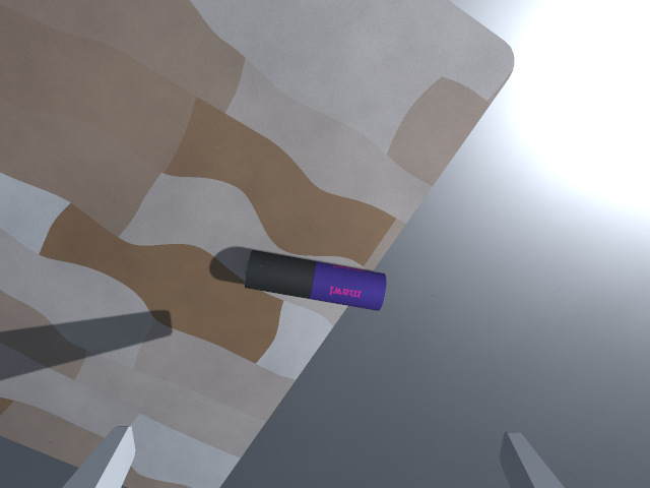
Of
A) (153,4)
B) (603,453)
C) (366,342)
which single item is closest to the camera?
(153,4)

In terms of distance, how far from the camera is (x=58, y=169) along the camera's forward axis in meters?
0.22

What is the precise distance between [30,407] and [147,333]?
0.09m

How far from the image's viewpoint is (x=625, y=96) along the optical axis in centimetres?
21.2

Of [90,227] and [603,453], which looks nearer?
[90,227]

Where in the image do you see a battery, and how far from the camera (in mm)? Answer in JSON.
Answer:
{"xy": [315, 281], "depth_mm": 221}

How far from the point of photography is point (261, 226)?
23.0cm

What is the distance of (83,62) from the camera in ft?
0.66

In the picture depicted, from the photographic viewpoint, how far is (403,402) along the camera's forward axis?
0.27m

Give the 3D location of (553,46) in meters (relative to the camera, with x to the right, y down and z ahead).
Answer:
(0.096, -0.084, 0.204)

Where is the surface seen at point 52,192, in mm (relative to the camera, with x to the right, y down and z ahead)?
(-126, -24, 223)

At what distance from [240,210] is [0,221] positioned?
11.3 centimetres

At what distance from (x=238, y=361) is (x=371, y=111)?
0.478 ft

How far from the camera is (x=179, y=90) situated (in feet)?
0.68

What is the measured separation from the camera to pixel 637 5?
0.651ft

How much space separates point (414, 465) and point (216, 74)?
242 mm

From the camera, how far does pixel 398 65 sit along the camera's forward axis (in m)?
0.20

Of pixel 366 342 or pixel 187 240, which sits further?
pixel 366 342
